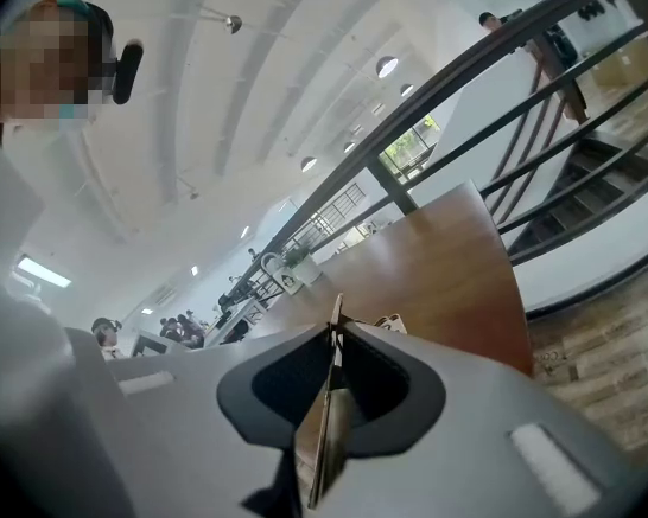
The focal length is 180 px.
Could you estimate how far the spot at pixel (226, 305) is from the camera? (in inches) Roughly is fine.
125 in
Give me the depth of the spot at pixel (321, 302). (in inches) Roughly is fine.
20 in
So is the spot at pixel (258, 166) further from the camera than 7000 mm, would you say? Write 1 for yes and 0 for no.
0
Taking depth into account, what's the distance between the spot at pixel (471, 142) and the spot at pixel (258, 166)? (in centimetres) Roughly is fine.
509 cm
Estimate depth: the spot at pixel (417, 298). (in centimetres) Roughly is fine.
24 cm
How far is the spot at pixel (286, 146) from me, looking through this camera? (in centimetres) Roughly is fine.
463 cm
